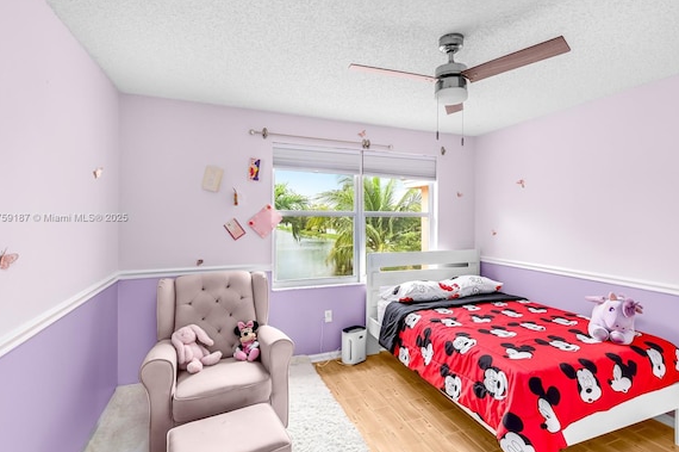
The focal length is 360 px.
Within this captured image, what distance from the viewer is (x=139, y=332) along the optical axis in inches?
125

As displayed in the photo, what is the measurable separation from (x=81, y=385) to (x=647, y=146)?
168 inches

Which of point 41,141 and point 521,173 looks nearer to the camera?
point 41,141

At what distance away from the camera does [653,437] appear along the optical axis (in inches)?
94.6

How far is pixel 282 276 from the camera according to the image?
3.74m

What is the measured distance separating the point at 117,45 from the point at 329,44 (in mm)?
1301

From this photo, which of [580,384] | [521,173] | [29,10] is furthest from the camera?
[521,173]

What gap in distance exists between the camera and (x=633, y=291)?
2.76 m

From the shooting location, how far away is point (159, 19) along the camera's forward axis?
76.3 inches

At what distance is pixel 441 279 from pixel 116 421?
3197 millimetres

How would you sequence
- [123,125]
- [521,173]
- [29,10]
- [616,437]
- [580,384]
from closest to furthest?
[29,10] → [580,384] → [616,437] → [123,125] → [521,173]

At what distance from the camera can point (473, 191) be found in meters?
4.48

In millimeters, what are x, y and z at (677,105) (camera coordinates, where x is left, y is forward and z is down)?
(-2454, 2475, -873)

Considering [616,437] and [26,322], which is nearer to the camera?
[26,322]

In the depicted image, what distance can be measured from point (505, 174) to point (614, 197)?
48.2 inches

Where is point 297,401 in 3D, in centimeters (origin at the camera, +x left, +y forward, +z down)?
(33, 288, 138)

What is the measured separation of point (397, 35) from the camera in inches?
79.8

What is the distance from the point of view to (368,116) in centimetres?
360

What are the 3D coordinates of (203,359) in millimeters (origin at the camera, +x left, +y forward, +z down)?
(939, 2559, 923)

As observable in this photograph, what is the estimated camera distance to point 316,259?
154 inches

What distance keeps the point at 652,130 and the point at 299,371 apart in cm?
355

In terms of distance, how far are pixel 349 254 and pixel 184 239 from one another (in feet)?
5.52

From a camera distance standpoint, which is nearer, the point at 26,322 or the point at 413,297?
the point at 26,322
